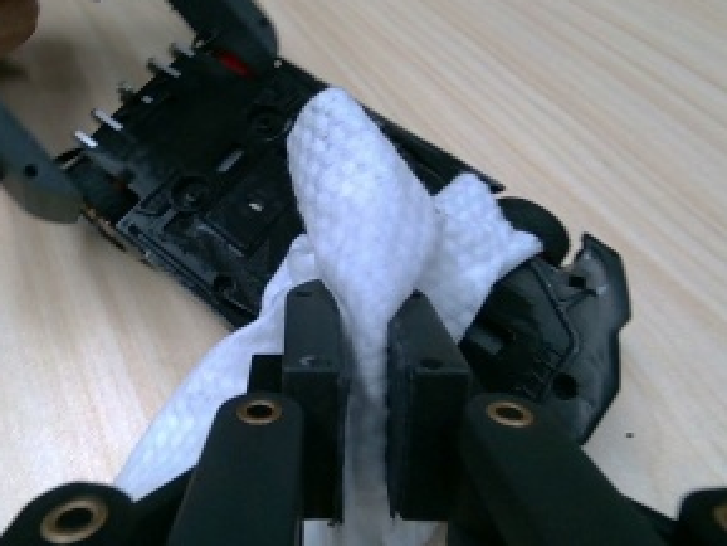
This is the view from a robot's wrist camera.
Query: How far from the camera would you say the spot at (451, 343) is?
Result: about 8.0 cm
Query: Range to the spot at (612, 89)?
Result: about 21.1 cm
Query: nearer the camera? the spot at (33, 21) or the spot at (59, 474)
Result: the spot at (59, 474)
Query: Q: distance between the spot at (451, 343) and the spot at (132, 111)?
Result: about 11.7 cm
